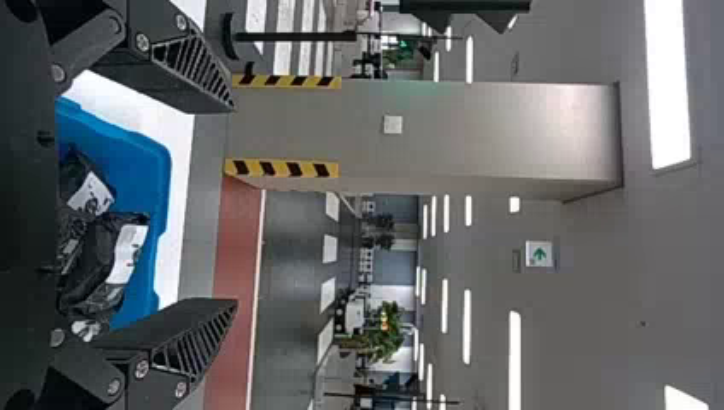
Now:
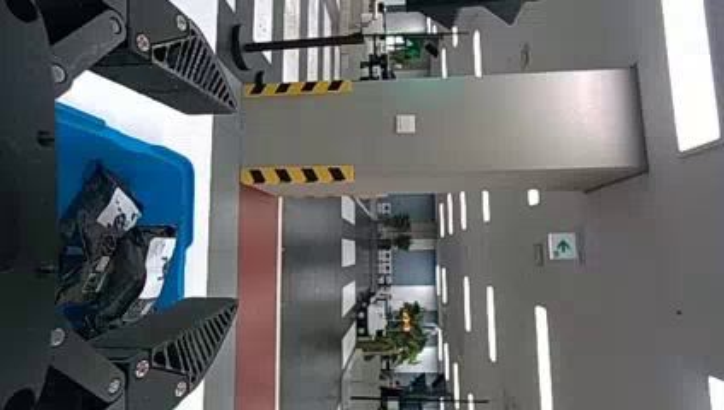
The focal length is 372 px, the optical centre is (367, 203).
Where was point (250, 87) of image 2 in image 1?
[239, 77]
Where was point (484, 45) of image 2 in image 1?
[476, 51]
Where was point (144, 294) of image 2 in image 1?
[111, 279]
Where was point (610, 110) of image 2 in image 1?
[591, 124]
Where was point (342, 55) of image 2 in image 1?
[335, 51]
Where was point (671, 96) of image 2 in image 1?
[649, 115]
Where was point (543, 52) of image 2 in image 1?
[533, 62]
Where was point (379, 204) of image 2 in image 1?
[364, 202]
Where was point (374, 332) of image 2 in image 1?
[351, 329]
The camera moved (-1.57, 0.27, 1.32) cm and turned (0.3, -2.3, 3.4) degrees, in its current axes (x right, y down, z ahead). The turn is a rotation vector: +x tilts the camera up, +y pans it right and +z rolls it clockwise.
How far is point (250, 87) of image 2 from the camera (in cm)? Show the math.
In image 1: (239, 77)
Lens distortion: small
Corrected for the turn = (239, 77) rotated by (-0.3, 2.3, -3.4) degrees = (249, 88)
Shift in x = 249 - 250 = -1 px, too small to triangulate
Depth ≈ 268.4 cm
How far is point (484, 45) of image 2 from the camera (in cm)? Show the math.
In image 1: (476, 51)
Lens distortion: small
Corrected for the turn = (476, 51) rotated by (-0.3, 2.3, -3.4) degrees = (483, 45)
Shift in x = 483 - 484 = -1 px, too small to triangulate
Depth ≈ 650.9 cm
